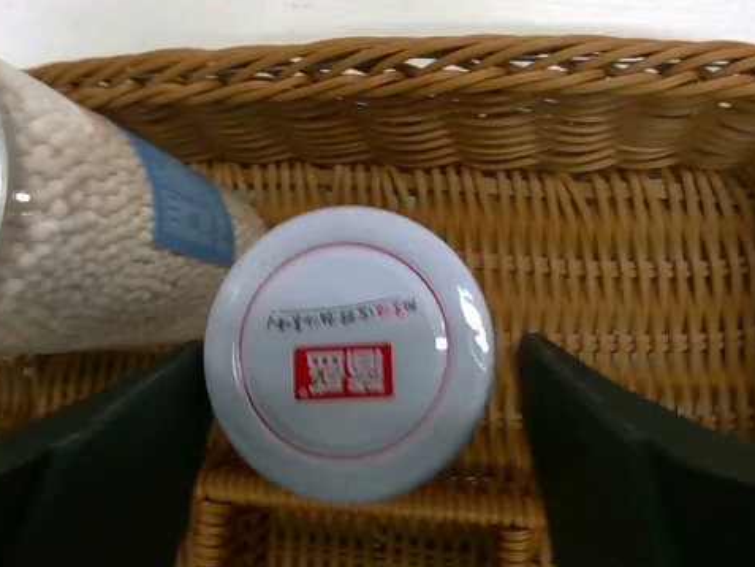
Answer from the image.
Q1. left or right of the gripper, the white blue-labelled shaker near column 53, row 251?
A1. Left

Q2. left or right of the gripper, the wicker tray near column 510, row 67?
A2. Right

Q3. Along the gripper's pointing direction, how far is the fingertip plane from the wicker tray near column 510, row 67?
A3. About 7.9 cm

